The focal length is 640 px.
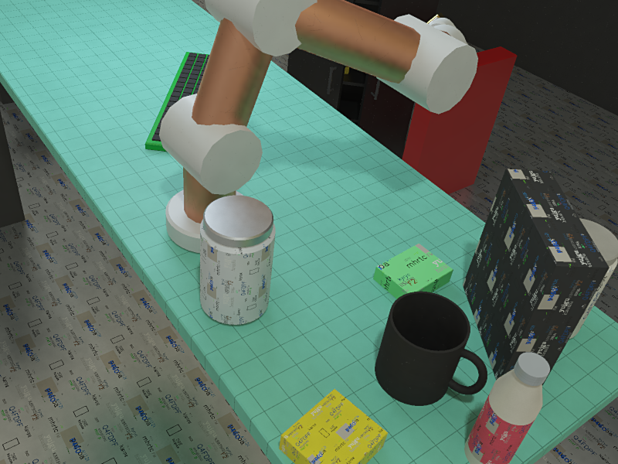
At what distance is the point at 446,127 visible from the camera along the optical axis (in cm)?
230.4

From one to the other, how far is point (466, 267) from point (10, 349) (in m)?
1.398

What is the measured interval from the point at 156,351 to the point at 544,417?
51.72 inches

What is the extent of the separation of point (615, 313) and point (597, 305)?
60 millimetres

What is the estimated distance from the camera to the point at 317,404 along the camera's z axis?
2.316ft

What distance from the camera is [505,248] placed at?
2.555 feet

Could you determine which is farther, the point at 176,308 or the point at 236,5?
the point at 176,308

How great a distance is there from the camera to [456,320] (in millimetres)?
751

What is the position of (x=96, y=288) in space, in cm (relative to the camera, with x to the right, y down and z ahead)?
(-66.3, 17.8, 201.0)

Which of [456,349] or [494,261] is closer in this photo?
[456,349]

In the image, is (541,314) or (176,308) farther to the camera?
(176,308)

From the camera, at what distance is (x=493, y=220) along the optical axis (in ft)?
2.683

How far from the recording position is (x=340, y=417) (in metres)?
0.696

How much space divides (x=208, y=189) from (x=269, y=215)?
0.116 meters

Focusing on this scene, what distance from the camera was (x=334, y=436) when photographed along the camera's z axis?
0.678 m

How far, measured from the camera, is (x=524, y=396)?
0.617 meters

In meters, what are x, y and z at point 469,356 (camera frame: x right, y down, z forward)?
(0.177, 0.138, 0.709)
